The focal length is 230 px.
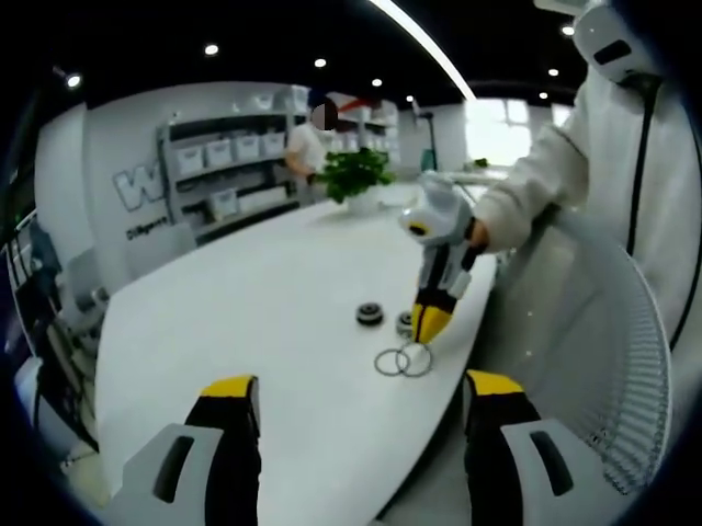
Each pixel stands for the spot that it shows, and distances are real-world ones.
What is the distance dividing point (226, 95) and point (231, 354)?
3337 mm

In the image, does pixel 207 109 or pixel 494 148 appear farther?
pixel 494 148

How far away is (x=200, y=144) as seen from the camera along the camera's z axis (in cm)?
194.3

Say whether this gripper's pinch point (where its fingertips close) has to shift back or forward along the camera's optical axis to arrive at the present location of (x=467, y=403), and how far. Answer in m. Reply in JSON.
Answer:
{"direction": "back", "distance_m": 0.027}

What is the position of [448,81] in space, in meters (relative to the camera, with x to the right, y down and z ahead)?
(1.973, -4.048, 3.528)

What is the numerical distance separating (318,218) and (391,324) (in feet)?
2.81

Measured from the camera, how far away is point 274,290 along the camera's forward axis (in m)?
0.48

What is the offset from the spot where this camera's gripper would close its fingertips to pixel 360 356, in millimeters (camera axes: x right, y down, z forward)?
(1, 57, 175)

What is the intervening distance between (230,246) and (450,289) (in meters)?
0.93

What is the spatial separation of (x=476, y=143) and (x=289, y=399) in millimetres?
5408

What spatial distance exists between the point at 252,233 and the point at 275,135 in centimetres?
176.0

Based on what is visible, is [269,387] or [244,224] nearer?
[269,387]

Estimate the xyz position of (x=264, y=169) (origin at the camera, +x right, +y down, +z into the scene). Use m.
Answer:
(-1.240, -1.344, 2.770)

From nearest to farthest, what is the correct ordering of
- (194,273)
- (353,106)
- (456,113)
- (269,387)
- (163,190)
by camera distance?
(269,387) < (194,273) < (163,190) < (353,106) < (456,113)

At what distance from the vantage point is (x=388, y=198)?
1.37 meters

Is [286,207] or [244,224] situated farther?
[286,207]

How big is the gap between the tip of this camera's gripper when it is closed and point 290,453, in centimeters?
15.2

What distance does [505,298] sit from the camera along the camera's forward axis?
1.086 feet

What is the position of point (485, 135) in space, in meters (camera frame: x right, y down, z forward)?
(2.742, -2.847, 3.815)

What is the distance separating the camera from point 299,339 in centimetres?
33.4

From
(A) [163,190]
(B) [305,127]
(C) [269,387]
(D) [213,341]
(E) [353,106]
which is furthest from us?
(E) [353,106]

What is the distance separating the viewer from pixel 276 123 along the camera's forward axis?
238.9cm

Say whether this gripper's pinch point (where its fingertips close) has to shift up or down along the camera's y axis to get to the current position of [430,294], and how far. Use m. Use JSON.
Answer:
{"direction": "up", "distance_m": 0.026}

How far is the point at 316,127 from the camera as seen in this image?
1609 mm

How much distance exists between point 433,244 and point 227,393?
0.28 metres

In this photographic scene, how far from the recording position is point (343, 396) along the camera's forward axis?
0.772ft

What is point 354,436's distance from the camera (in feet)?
0.61
